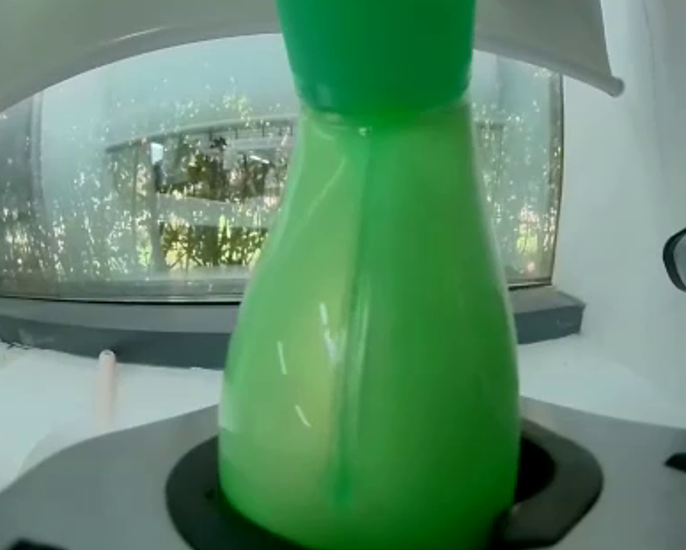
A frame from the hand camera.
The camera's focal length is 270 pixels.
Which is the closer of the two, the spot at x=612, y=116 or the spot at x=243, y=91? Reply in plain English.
Pretty sure it's the spot at x=612, y=116.
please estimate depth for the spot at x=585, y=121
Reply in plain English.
I'd say 0.229m.
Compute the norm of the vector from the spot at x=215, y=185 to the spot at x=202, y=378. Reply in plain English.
That's roughly 0.273m.
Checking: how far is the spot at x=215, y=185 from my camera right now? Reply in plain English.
Maybe 0.385m.
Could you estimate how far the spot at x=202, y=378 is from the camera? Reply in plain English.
It's 0.271m away.
